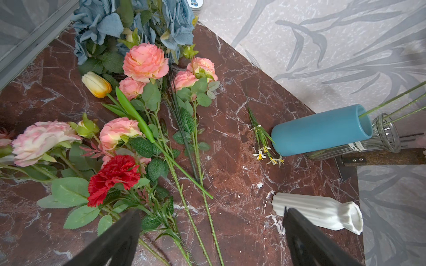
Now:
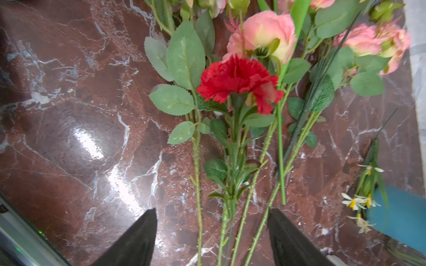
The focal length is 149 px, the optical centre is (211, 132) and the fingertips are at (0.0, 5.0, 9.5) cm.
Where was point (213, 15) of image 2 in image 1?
[79, 142]
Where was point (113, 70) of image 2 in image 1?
[31, 229]
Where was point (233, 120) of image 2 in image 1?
[131, 193]
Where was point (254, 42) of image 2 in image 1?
[112, 143]
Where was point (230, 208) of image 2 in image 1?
[174, 235]
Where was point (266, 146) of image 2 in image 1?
[175, 177]
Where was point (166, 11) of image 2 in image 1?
[42, 172]
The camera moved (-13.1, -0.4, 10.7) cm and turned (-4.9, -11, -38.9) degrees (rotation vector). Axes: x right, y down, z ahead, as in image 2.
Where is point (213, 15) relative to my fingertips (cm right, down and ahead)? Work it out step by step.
Match in image 1: (79, 142)
Lens distortion: small
With the camera's turn undone = (79, 142) rotated by (4.9, 11, 38.9) degrees = (143, 62)
Parallax in x = 143 - 213 = -70 px
Pixels from centre = 143 - 211 = -68 px
Depth = (focal length * move right - pixels from centre * move ahead) / parallax = (149 * (-13.1) - (-68) * 10.7) / (-70) = (-1951.9 - (-727.6)) / (-70) = -1224.3 / (-70) = 17.5 cm
Right of the camera ≈ 0.2 cm
Down from the camera ≈ -12.9 cm
From the fingertips = (right, down, depth) - fingertips = (0.2, -12.9, 17.5) - (0.0, 5.0, 9.5) = (0.2, -17.9, 8.0) cm
Between the fingers? no
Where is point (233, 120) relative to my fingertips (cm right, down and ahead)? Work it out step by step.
Match in image 1: (131, 193)
Lens distortion: small
With the camera's turn undone = (131, 193) rotated by (4.9, 11, 38.9) degrees = (150, 127)
Parallax in x = 150 - 233 = -83 px
Pixels from centre = 150 - 211 = -61 px
Depth = (focal length * move right - pixels from centre * move ahead) / parallax = (149 * (-13.1) - (-61) * 10.7) / (-83) = (-1951.9 - (-652.7)) / (-83) = -1299.2 / (-83) = 15.7 cm
Right of the camera = (x - centre x) * depth / focal length = (233 - 211) * 15.7 / 149 = 2.3 cm
Down from the camera = (y - centre y) * depth / focal length = (120 - 132) * 15.7 / 149 = -1.3 cm
From the fingertips = (right, down, depth) - fingertips = (2.3, -1.3, 15.7) - (0.0, 5.0, 9.5) = (2.3, -6.3, 6.2) cm
Between the fingers? no
